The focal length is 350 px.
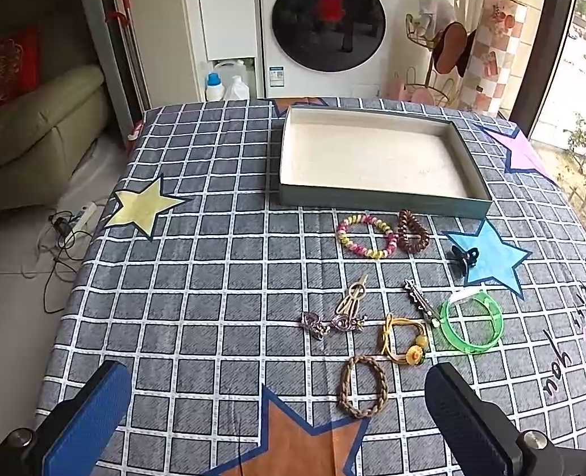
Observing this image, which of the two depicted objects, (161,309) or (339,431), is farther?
(161,309)

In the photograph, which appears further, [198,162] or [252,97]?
[252,97]

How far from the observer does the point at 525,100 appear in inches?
44.76

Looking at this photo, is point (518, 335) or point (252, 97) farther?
point (252, 97)

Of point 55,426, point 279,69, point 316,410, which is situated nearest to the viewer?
point 55,426

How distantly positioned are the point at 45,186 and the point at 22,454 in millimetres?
1321

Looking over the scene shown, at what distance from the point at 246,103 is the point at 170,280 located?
1.331ft

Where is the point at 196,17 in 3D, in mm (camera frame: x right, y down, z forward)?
(-382, -920, 1202)

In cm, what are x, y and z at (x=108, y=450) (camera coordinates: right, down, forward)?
(-17.2, 19.7, 25.0)

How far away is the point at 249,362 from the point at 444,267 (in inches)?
9.82

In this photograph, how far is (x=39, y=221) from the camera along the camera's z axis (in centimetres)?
119.3

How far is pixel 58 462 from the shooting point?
5.7 centimetres

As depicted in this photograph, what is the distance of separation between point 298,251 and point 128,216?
24.1cm

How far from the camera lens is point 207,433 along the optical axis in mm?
270

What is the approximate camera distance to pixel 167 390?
11.61 inches

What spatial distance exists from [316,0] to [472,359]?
1.47 meters

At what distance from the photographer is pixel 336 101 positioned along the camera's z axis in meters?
0.64

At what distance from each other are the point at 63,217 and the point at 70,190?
18.2cm

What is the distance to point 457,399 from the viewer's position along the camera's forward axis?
8.4 cm

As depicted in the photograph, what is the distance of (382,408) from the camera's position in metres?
0.29

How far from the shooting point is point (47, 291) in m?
0.99

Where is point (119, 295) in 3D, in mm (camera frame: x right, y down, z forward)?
(-199, 64, 364)

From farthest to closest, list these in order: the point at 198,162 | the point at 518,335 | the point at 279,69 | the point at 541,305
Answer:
the point at 279,69 > the point at 198,162 > the point at 541,305 > the point at 518,335
